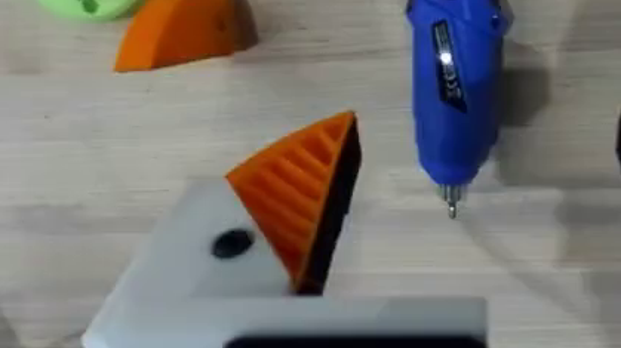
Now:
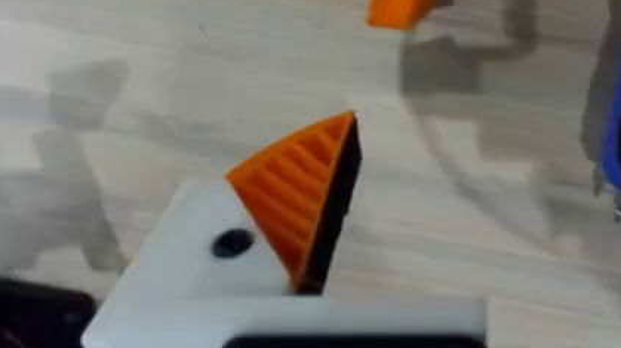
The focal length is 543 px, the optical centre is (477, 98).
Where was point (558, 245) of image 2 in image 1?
[426, 258]
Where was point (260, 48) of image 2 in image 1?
[102, 123]
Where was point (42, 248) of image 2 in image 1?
out of view
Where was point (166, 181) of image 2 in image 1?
[49, 269]
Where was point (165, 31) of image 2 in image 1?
[17, 126]
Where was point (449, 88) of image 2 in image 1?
[279, 123]
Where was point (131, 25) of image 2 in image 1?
out of view
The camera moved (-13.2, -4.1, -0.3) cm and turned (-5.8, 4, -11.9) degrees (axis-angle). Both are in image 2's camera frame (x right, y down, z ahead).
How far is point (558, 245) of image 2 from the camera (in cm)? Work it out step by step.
Match in image 1: (426, 258)
Lens distortion: small
Corrected for the turn = (426, 258) rotated by (5.8, -4, 11.9) degrees = (363, 184)
Parallax in x = 363 - 558 = -195 px
Pixels from centre = 363 - 477 = -114 px
Depth = (focal length * move right - pixels from centre * move ahead) / parallax = (543 * (-13.2) - (-114) * (-0.3)) / (-195) = (-7167.6 - 34.2) / (-195) = -7201.8 / (-195) = 36.9 cm
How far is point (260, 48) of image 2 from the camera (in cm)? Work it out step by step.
Match in image 1: (102, 123)
Lens distortion: small
Corrected for the turn = (102, 123) rotated by (5.8, -4, 11.9) degrees = (49, -19)
Parallax in x = 49 - 260 = -211 px
Pixels from centre = 49 - 477 = -428 px
Depth = (focal length * move right - pixels from centre * move ahead) / parallax = (543 * (-13.2) - (-428) * (-0.3)) / (-211) = (-7167.6 - 128.4) / (-211) = -7296 / (-211) = 34.6 cm
